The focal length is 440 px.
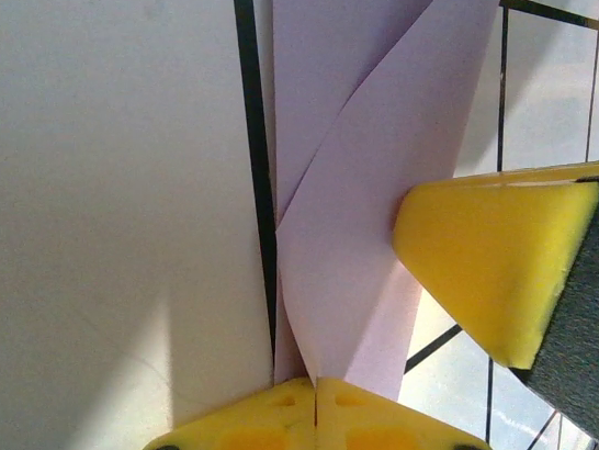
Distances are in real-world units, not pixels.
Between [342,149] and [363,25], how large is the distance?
0.089ft

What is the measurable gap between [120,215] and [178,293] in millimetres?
16

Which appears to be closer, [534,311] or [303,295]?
[534,311]

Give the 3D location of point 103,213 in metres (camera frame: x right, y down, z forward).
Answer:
(-0.028, -0.002, 0.062)

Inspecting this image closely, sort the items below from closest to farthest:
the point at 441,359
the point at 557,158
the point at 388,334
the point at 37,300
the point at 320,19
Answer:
the point at 37,300 < the point at 320,19 < the point at 388,334 < the point at 441,359 < the point at 557,158

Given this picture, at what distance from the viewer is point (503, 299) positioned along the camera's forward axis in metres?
0.072

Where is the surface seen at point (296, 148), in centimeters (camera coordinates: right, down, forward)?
(-0.1, -1.5, 8.4)

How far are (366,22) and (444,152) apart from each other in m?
0.038

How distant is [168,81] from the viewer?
0.215 ft

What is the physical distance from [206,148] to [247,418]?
45mm

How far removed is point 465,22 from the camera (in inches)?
4.45

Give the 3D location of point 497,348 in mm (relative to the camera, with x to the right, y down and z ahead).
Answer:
(34, 21, 73)

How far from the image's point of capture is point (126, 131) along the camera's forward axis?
2.46 inches

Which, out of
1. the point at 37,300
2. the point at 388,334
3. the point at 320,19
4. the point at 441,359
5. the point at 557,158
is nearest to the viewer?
the point at 37,300

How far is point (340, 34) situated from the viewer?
88mm

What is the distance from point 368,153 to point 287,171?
21mm

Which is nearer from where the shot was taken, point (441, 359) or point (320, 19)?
point (320, 19)

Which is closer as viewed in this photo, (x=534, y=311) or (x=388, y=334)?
(x=534, y=311)

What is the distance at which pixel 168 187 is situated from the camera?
0.068 meters

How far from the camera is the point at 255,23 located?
2.93 inches

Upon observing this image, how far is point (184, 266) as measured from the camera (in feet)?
0.233

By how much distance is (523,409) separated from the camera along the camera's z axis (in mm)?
200
